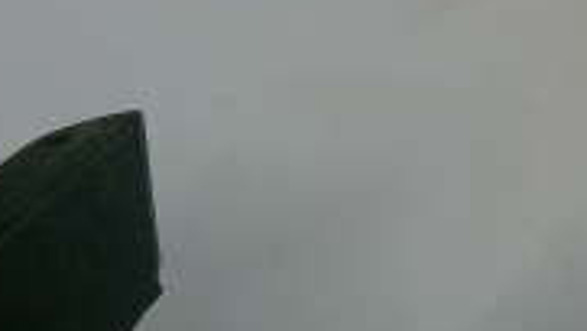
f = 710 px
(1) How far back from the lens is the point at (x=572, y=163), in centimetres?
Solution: Roughly 17.9 cm.
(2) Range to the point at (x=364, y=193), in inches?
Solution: The point at (x=364, y=193) sits about 6.7 in away.
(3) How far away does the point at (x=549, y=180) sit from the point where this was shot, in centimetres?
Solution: I'd say 17.6 cm.
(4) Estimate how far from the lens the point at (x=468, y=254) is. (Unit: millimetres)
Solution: The depth is 163 mm.
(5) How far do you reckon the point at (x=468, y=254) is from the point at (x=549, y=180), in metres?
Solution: 0.033 m
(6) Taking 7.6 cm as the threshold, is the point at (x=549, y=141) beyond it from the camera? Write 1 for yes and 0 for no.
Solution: 1
